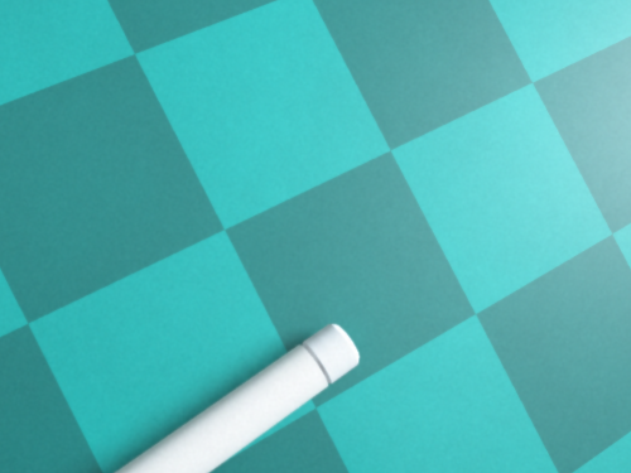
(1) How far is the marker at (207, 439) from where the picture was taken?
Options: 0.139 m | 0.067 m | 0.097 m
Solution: 0.139 m
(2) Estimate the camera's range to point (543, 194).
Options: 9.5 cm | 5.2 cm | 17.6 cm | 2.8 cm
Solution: 17.6 cm
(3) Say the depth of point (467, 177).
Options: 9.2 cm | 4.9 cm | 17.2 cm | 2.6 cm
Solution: 17.2 cm
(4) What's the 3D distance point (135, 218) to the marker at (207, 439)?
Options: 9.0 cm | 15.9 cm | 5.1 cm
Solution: 5.1 cm
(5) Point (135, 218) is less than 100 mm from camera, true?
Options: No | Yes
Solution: No
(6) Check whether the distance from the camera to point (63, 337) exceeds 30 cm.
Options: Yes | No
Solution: No
